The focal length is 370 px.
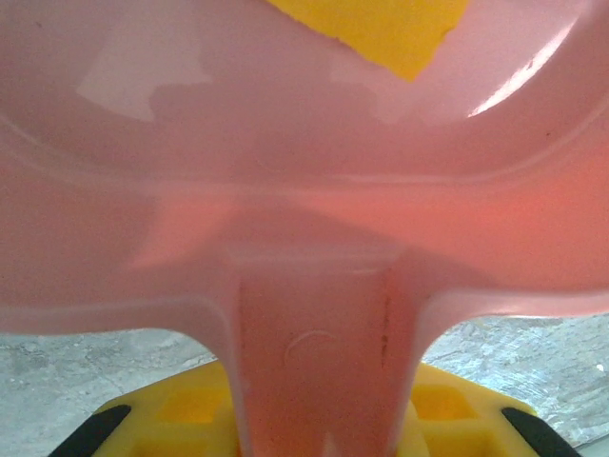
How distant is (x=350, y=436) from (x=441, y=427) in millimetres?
15

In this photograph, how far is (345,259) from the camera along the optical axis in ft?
0.177

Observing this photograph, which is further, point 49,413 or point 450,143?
point 49,413

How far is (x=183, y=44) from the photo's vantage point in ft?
0.221

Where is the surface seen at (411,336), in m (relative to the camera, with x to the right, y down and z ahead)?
(0.014, 0.014, 0.050)

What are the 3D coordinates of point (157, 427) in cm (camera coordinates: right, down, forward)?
(-2.5, 3.2, 6.0)

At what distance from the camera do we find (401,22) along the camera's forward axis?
0.067m

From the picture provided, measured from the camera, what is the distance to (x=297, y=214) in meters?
0.064

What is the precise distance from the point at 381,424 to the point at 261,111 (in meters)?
0.060

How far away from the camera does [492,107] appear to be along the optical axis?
7.6 centimetres

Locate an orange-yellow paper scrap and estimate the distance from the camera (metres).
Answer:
(381, 29), 0.068 metres

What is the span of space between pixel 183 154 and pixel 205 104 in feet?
0.035

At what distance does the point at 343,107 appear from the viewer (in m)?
0.074

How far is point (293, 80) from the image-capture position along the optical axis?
0.235 feet

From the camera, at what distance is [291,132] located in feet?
0.245

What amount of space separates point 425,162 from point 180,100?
0.050 metres

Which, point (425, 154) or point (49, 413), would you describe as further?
point (49, 413)
